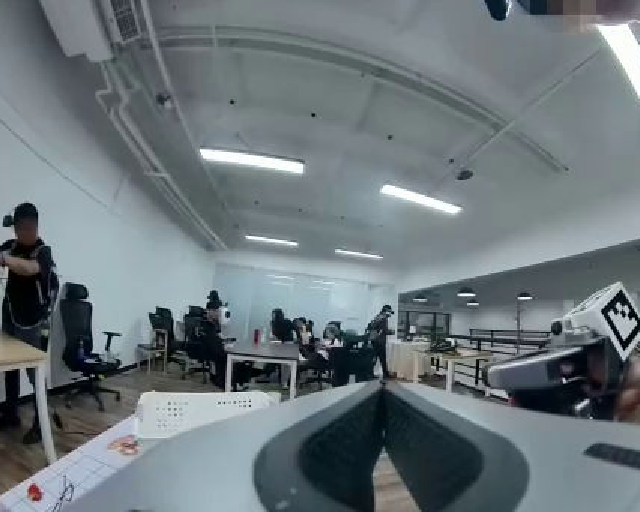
**Question:** Which of the two, the point at (380,293) or the basket seen at (199,412), is further from the camera? Format: JSON
**Answer:** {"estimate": "point at (380,293)"}

**Question:** Which of the two, the point at (544,98) or the point at (188,233), is further from the camera? Format: JSON
**Answer:** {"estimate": "point at (188,233)"}

**Question:** Which of the two, the point at (172,257) or the point at (552,138), is further from the camera? Format: JSON
**Answer:** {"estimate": "point at (172,257)"}

